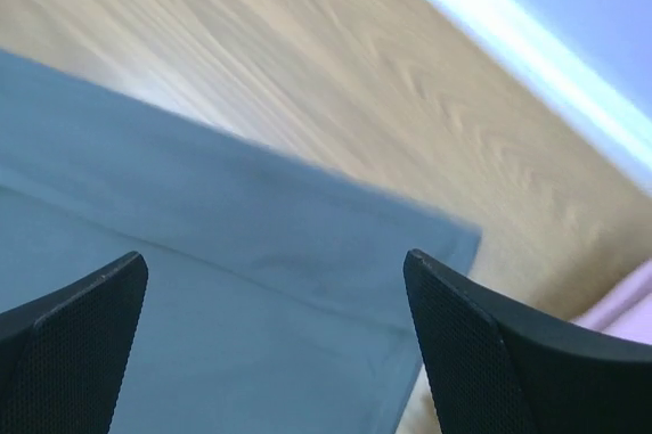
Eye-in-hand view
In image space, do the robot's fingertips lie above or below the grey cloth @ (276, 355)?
above

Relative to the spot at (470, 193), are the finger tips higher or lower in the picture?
lower

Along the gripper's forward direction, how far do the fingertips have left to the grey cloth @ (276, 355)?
0.040 m

